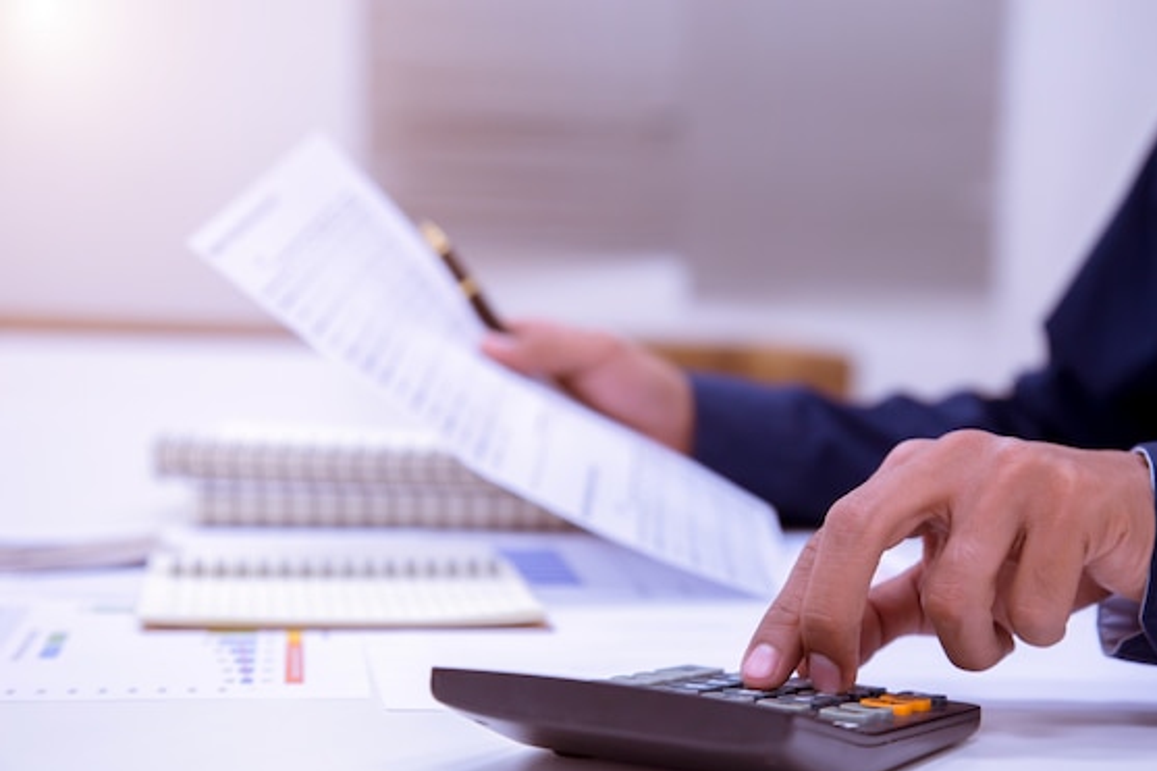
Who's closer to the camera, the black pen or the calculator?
The calculator.
